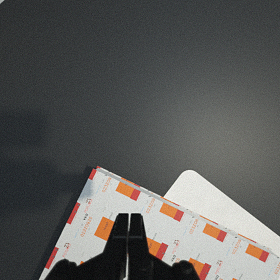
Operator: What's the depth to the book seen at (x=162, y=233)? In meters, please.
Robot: The depth of the book seen at (x=162, y=233) is 0.187 m.
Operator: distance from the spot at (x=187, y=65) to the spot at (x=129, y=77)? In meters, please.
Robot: The real-world distance between the spot at (x=187, y=65) and the spot at (x=129, y=77) is approximately 0.072 m.
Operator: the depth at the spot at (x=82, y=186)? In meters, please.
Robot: In this image, the depth of the spot at (x=82, y=186) is roughly 0.207 m.
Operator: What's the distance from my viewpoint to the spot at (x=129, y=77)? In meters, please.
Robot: Measured from the camera, the spot at (x=129, y=77) is 0.208 m away.
